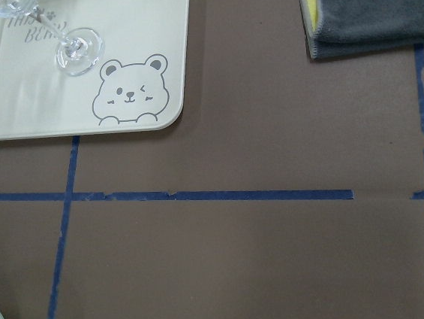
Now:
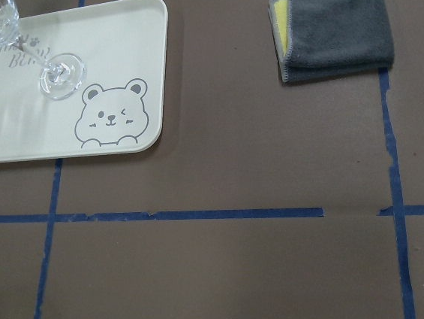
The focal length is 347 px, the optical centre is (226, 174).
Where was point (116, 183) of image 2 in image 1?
[135, 161]
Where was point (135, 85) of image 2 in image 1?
[155, 61]
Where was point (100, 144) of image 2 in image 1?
[119, 122]
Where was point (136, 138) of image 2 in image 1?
[156, 115]
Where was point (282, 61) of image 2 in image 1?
[311, 36]
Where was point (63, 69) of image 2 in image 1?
[80, 44]
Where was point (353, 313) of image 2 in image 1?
[382, 299]
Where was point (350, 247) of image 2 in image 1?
[380, 231]
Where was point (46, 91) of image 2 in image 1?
[62, 66]
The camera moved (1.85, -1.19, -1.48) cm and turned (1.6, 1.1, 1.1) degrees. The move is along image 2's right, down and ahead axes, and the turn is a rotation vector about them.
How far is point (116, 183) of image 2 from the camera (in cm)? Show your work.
Same point in image 1: (135, 161)
Lens distortion: small
Corrected for the turn = (135, 161) rotated by (-1.6, -1.1, -1.1) degrees = (128, 172)
Disparity in x = 128 - 116 = 12 px
Pixels from centre = 128 - 226 = -98 px
Depth = (focal length · move right - pixels from centre · move ahead) / disparity = (347 · 1.85 - (-98) · (-1.48)) / 12 = (641.95 - 145.04) / 12 = 496.91 / 12 = 41.4 cm
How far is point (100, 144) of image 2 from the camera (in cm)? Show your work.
Same point in image 1: (119, 122)
Lens distortion: small
Corrected for the turn = (119, 122) rotated by (-1.6, -1.1, -1.1) degrees = (111, 134)
Disparity in x = 111 - 100 = 11 px
Pixels from centre = 111 - 226 = -115 px
Depth = (focal length · move right - pixels from centre · move ahead) / disparity = (347 · 1.85 - (-115) · (-1.48)) / 11 = (641.95 - 170.2) / 11 = 471.75 / 11 = 42.9 cm
